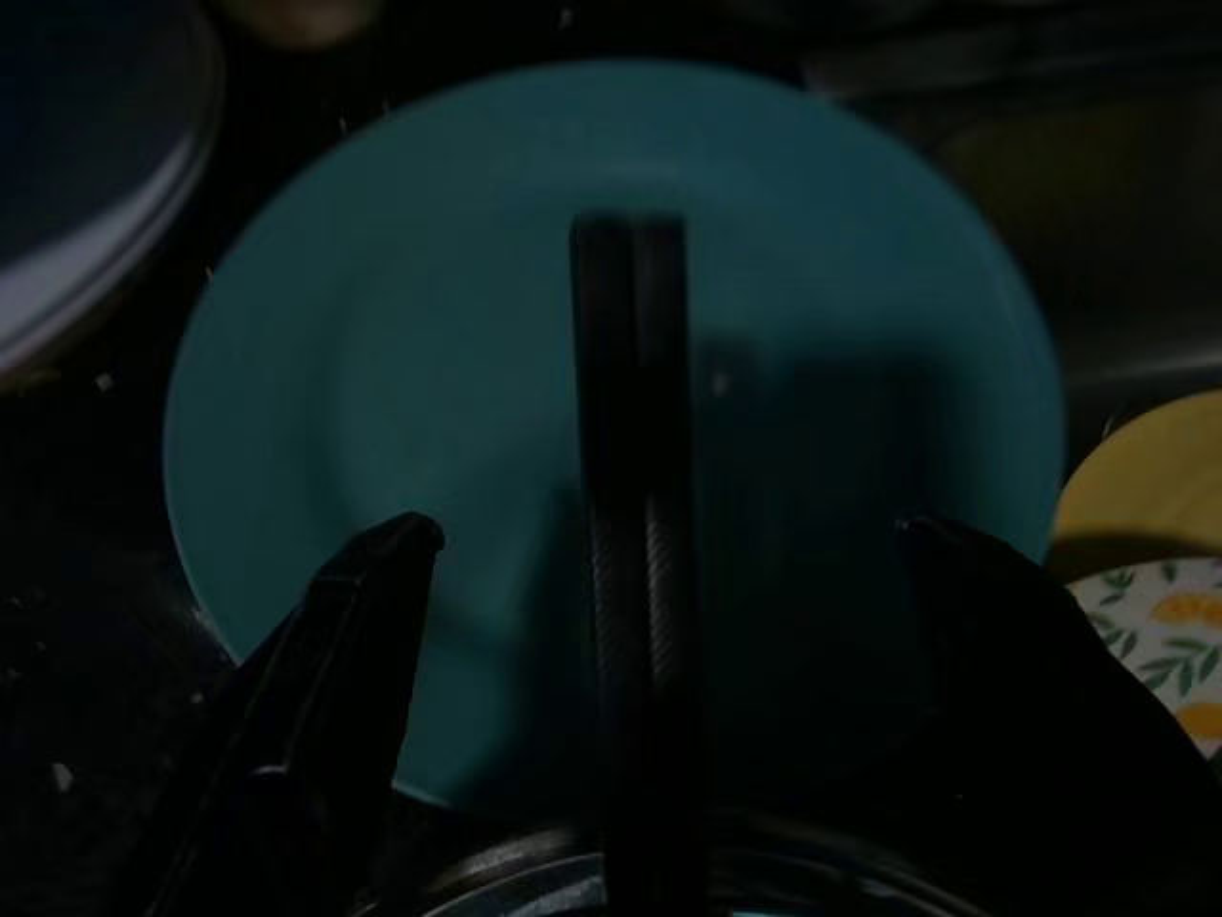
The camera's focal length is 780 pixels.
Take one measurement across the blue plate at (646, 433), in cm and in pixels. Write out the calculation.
Physical span ≈ 21.4 cm
Endpoints: (165, 455), (1061, 415)
Span in pixels = √((1061 − 165)² + (455 − 415)²) = 897 px
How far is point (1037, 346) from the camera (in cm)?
18.6
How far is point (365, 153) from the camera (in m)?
0.22
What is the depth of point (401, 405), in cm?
19.9
